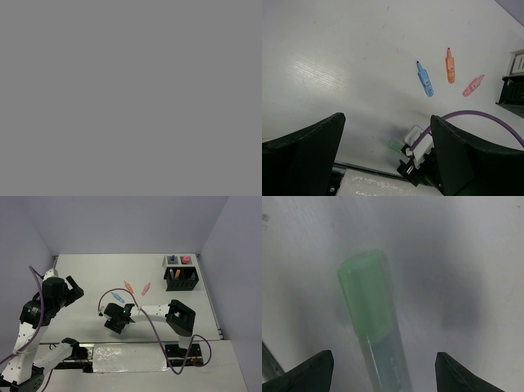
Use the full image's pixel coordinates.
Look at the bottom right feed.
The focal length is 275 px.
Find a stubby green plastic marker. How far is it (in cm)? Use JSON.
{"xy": [372, 325], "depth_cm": 16.5}
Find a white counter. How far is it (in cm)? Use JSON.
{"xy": [513, 227], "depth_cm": 13.6}
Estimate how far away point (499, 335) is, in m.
0.164
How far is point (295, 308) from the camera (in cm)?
16.3
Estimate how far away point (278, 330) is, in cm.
17.0
